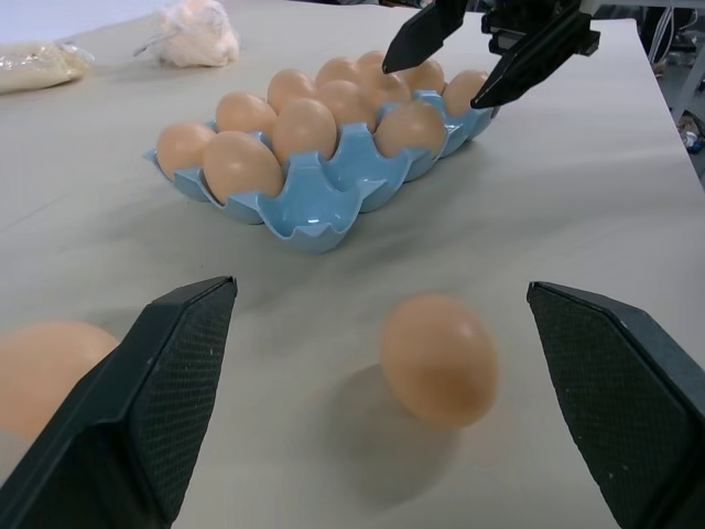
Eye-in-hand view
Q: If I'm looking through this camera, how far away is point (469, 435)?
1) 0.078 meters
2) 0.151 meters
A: 2
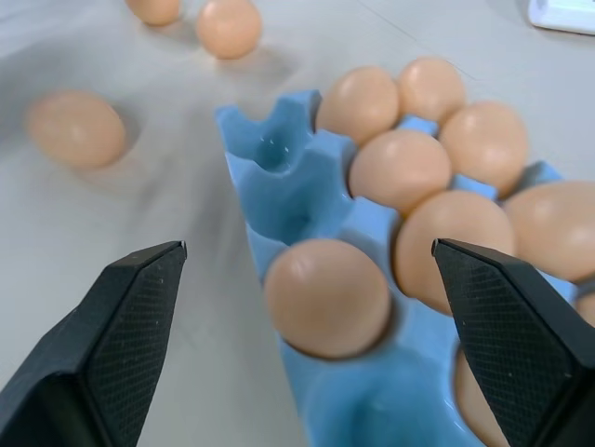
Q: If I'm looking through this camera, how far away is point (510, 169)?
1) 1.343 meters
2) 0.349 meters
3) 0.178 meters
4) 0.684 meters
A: 3
